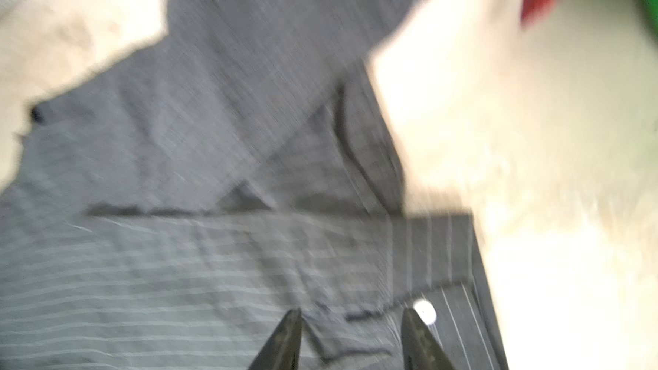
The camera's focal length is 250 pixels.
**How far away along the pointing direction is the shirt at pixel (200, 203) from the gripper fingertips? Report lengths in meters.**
~0.10 m.

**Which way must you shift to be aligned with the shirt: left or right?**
Left.

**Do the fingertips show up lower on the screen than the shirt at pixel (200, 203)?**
Yes.

